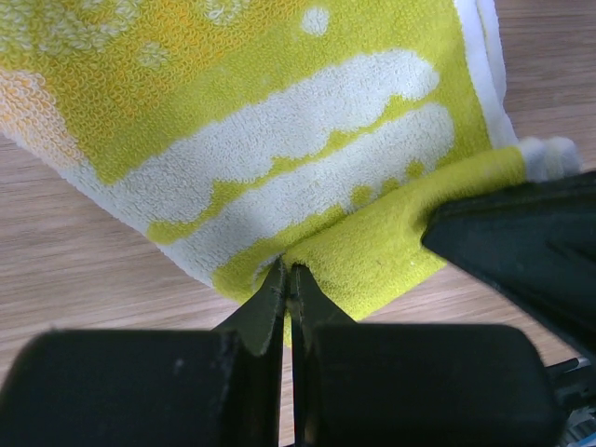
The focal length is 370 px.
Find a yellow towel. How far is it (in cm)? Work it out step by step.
Pixel: (230, 126)
Opposite edges: (43, 158), (529, 158)
Span in pixels = 529 − 43 = 486 px
Actual span ≈ 14.6 cm
Distance from the camera = focal length × actual span / span in pixels = 370 × 14.6 / 486 = 11.1 cm
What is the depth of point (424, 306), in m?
0.20
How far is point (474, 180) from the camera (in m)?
0.12
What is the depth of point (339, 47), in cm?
10.9
